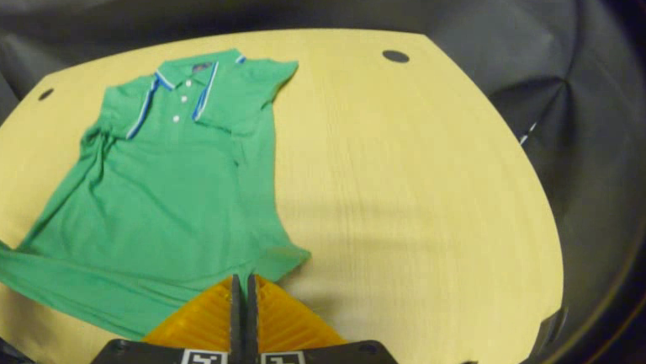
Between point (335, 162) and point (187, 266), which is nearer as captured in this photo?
point (187, 266)

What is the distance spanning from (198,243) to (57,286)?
0.184 metres

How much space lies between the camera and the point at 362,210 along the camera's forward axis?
0.909 feet

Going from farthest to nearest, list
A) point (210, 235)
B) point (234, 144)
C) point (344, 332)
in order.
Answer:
point (234, 144), point (210, 235), point (344, 332)

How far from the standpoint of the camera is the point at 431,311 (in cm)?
21.8

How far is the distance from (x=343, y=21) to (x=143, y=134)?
51.9 cm

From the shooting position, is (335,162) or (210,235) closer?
(210,235)

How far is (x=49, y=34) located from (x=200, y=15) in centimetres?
51.3

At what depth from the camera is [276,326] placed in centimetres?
9.4

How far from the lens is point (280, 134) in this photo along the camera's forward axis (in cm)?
33.1

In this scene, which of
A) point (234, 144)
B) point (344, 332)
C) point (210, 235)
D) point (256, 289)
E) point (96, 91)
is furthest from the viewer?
point (96, 91)

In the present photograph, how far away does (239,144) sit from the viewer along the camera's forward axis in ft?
1.019

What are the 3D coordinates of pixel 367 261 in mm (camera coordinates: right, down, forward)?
(45, 84, 245)

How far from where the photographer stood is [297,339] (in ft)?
0.283

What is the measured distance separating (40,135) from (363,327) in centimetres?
62.7

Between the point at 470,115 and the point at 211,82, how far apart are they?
42.8cm

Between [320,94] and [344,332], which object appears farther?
[320,94]

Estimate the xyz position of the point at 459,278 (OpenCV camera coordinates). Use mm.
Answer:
(150, 112, 239)

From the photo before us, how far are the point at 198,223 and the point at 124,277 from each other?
0.100 metres

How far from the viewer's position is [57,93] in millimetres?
372

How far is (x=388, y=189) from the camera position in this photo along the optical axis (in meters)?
0.295

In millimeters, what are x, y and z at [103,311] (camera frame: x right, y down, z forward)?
(-195, 152, 166)

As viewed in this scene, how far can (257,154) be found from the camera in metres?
0.304
